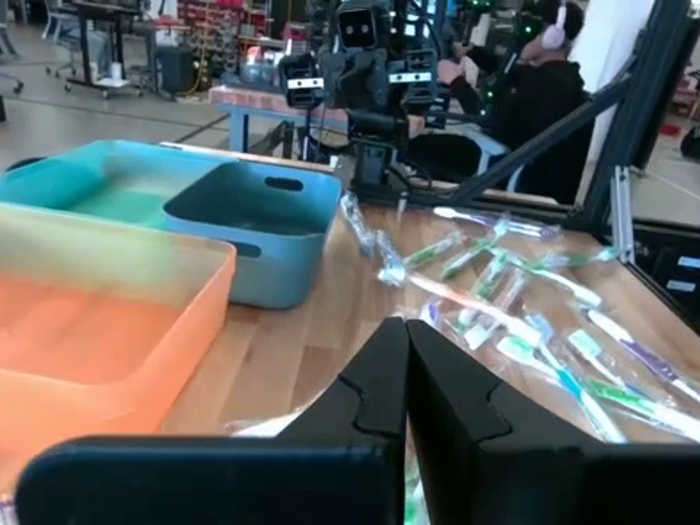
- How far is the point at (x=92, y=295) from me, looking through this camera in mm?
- 399 mm
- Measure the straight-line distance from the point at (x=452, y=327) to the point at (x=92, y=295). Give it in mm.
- 314 mm
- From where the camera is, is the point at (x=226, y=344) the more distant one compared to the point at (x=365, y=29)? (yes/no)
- no
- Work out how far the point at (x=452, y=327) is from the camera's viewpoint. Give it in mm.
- 433 mm
